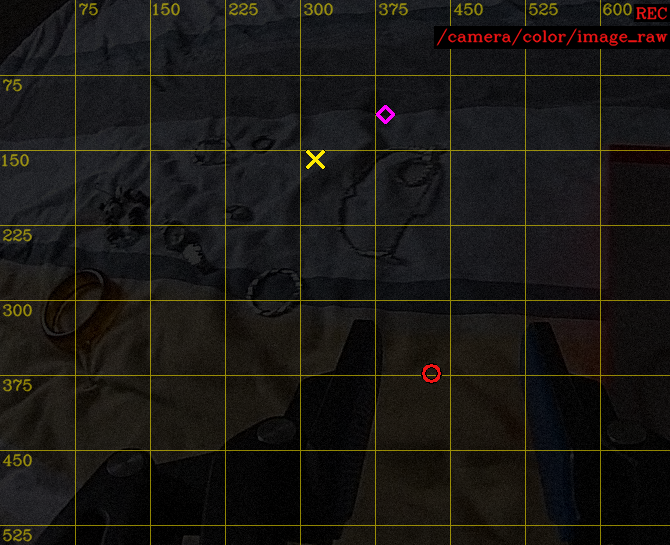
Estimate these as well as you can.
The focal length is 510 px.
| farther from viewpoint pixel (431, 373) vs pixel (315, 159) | Pixel (315, 159). |
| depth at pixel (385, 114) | 444 millimetres. |
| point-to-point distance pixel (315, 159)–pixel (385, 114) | 79 millimetres. |
